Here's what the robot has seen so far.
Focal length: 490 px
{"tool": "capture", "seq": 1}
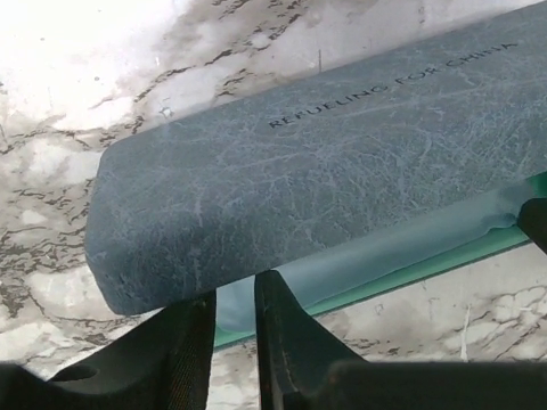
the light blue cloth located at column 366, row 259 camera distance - 19 centimeters.
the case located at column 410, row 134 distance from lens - 10 centimeters.
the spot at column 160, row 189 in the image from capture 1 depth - 11 centimeters.
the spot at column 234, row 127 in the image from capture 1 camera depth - 13 centimeters.
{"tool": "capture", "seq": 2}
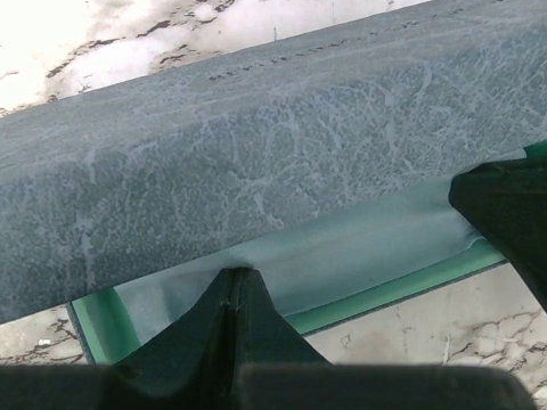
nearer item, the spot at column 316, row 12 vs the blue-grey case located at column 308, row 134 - The blue-grey case located at column 308, row 134.
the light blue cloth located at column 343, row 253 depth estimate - 16 centimeters.
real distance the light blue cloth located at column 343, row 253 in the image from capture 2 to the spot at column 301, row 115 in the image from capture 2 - 10 centimeters.
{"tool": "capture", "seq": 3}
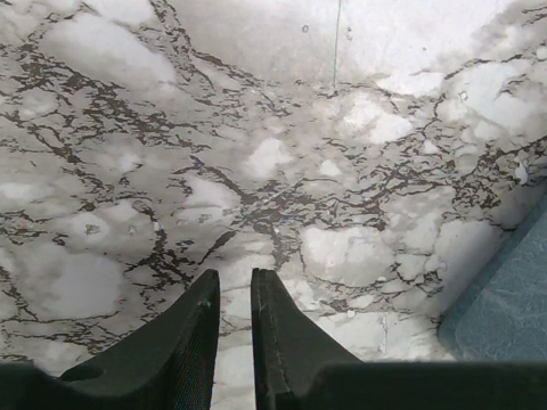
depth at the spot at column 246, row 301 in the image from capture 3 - 17 centimeters.
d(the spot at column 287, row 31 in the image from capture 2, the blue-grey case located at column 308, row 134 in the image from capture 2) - 9 centimeters.
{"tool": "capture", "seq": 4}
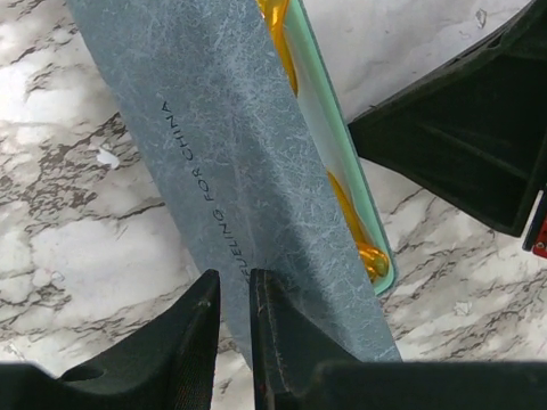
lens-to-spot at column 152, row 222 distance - 20 centimeters.
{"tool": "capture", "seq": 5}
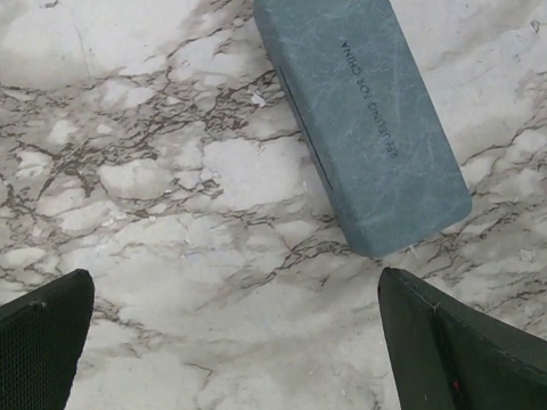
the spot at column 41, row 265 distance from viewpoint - 27 centimeters.
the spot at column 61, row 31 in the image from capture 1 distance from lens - 16 centimeters.
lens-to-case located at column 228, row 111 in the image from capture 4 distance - 12 centimeters.
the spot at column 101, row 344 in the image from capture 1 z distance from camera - 19 centimeters.
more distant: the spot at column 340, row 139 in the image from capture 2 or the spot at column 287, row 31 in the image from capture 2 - The spot at column 287, row 31 in the image from capture 2.
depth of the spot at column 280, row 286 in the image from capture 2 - 16 centimeters.
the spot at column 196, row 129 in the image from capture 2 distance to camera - 6 centimeters.
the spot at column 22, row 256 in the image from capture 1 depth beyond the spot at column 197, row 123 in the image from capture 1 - 3 centimeters.
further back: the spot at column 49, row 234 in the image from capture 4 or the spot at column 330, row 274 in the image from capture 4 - The spot at column 49, row 234 in the image from capture 4.
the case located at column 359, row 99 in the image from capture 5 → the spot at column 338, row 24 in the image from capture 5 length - 4 centimeters.
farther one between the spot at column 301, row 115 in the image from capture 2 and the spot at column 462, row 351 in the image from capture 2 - The spot at column 462, row 351 in the image from capture 2.
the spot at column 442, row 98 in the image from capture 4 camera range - 18 centimeters.
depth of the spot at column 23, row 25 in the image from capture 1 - 15 centimeters.
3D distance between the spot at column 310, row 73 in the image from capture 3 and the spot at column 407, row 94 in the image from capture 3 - 4 centimeters.
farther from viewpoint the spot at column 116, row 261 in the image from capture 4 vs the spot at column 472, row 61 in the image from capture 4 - The spot at column 116, row 261 in the image from capture 4.
